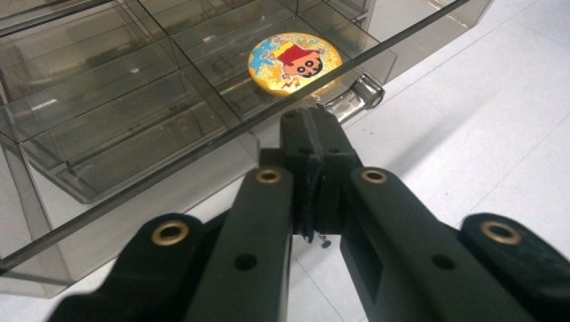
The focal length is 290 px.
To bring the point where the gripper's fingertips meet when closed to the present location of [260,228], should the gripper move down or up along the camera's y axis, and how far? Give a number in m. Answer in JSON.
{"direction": "down", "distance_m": 0.019}

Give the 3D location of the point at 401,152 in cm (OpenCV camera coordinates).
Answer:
(7.8, -0.6, 19.6)

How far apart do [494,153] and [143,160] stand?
23.2cm

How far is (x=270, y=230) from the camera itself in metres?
0.062

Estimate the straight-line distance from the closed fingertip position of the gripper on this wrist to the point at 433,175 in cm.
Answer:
12.1

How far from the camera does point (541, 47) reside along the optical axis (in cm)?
25.4

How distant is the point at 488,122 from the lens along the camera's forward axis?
0.686 ft

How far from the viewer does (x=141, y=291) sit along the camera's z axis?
1.93 inches

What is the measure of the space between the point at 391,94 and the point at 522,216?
0.115 metres

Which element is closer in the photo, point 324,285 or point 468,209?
point 324,285

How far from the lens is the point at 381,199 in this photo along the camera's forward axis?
0.071m

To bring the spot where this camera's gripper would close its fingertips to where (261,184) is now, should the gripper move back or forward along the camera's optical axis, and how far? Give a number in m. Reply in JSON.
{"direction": "back", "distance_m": 0.030}

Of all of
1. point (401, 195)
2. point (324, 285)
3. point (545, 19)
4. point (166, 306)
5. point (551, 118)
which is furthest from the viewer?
point (545, 19)

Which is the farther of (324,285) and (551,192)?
(551,192)

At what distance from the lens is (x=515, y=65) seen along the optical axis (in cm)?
24.2

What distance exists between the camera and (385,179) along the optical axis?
8.0 cm

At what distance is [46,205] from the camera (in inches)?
6.79

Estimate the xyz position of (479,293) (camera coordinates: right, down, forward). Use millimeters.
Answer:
(32, 22, 47)

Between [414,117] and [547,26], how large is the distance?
0.187 m

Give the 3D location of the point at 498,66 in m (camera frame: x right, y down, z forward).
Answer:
(0.177, -0.079, 0.241)

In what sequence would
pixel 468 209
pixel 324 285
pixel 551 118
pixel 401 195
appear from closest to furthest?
pixel 401 195
pixel 324 285
pixel 468 209
pixel 551 118

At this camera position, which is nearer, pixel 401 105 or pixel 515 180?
pixel 515 180

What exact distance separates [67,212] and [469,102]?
283 millimetres

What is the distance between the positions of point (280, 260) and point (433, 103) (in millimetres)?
208

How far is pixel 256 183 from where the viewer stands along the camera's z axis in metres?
0.078

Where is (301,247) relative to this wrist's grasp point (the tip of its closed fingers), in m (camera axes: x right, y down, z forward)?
(0.005, 0.053, 0.054)

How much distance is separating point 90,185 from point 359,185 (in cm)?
16.5
